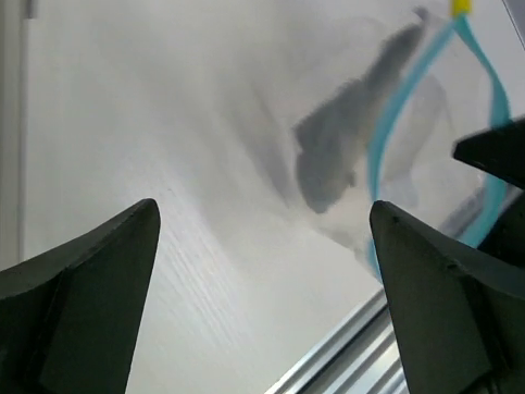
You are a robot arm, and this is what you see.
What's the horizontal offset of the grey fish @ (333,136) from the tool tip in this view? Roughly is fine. Right: 7 cm
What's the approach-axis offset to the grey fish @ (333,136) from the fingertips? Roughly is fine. About 24 cm
